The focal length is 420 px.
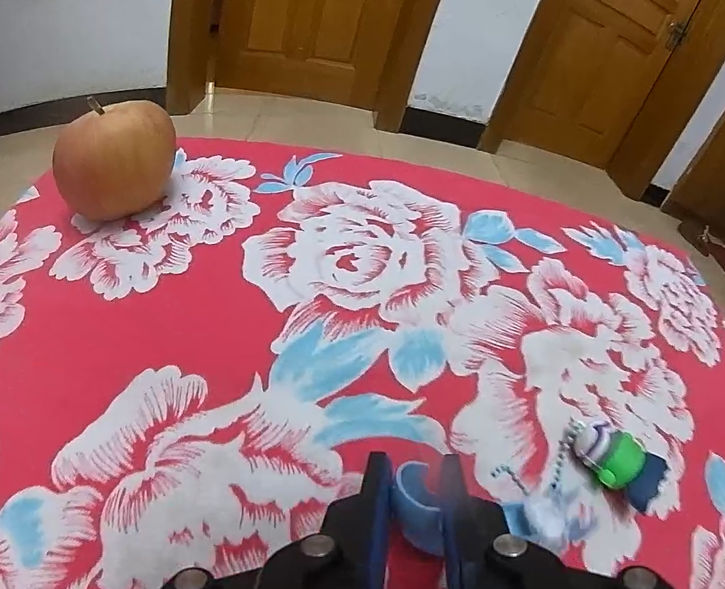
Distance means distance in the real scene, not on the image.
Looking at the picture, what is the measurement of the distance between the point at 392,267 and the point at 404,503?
0.127 meters

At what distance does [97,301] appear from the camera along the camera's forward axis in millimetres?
165

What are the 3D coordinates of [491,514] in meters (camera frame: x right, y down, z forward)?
(0.029, 0.050, 0.083)

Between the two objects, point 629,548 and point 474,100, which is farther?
point 474,100

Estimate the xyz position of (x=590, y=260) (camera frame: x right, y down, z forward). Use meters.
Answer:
(0.154, -0.028, 0.258)

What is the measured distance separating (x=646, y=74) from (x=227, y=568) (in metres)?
2.418

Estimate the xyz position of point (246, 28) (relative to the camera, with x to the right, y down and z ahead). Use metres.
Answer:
(-0.555, -1.207, 1.567)

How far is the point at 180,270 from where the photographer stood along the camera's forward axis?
185mm

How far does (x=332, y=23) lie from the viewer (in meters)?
1.527

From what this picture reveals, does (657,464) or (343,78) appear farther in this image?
(343,78)

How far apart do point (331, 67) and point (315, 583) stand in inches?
76.00

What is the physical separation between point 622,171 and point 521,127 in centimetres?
64.0

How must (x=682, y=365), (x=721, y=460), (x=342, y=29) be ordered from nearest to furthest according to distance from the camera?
1. (x=721, y=460)
2. (x=682, y=365)
3. (x=342, y=29)

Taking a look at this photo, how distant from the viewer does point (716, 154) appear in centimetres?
156.8

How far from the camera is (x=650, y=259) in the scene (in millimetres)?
288

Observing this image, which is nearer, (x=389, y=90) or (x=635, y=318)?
(x=635, y=318)

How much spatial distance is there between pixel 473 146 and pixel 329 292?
5.696ft

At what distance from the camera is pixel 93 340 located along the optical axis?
0.494ft

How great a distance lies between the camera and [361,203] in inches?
9.66

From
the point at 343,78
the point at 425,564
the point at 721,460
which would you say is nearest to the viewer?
the point at 425,564

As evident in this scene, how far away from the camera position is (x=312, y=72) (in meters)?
1.691

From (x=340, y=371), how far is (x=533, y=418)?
0.270 feet

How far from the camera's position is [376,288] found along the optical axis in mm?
198
